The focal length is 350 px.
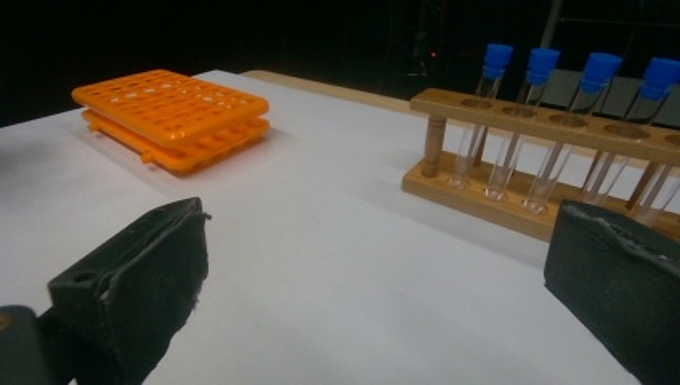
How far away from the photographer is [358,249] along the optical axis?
25.4 cm

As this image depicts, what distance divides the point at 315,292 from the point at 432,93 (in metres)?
0.176

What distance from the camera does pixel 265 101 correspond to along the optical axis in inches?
15.11

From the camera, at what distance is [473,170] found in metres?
0.312

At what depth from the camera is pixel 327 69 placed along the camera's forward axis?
1657 millimetres

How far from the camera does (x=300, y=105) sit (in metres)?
0.508

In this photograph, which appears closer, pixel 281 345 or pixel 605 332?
pixel 605 332

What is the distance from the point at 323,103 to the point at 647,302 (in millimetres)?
479

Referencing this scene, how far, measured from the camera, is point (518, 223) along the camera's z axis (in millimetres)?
261

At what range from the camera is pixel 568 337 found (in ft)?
0.625

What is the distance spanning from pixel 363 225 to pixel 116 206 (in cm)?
22.0

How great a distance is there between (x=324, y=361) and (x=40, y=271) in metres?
0.213

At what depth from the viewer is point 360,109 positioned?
19.11 inches

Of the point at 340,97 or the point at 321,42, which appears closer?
the point at 340,97

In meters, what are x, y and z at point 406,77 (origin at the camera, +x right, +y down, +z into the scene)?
(0.345, -0.588, 1.791)

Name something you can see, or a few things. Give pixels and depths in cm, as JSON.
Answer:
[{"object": "wooden rack", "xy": [562, 124], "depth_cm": 22.2}]

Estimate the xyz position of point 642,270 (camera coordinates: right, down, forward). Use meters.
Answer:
(0.055, 0.014, 0.062)

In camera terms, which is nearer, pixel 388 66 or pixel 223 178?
pixel 223 178
